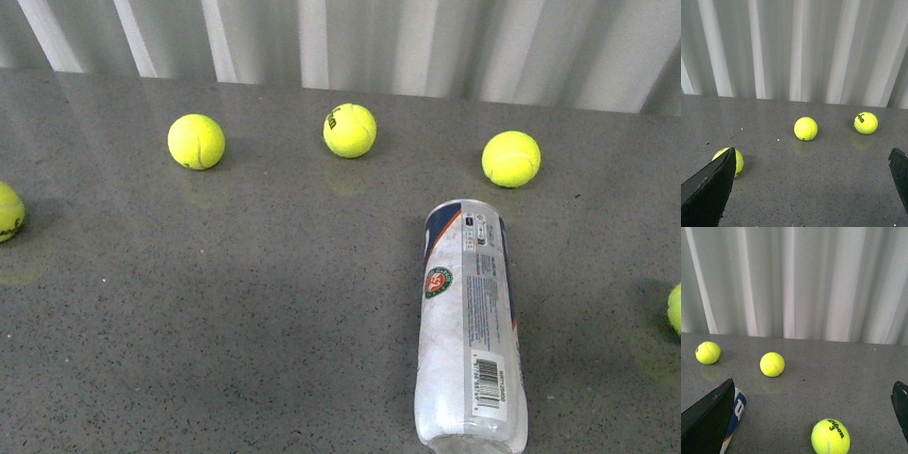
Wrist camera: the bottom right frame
The camera sees the Wilson ball at 831,436 at a depth of 303 millimetres.
From the hand's current position, the Wilson ball at 831,436 is to the right.
Aligning the fingers with the Wilson ball at 831,436, as seen in the wrist camera, takes a vertical move of 213 millimetres down.
